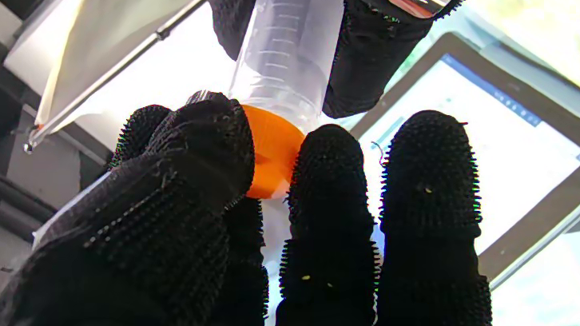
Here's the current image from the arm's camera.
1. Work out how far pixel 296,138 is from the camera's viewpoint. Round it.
14 cm
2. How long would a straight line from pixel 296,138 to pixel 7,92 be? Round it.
330 cm
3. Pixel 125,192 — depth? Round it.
7 cm
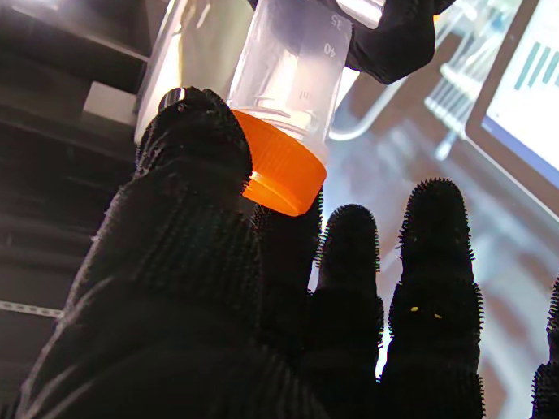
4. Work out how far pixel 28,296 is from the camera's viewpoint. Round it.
230 cm
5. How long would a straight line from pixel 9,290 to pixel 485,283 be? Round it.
232 cm
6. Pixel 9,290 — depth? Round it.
228 cm
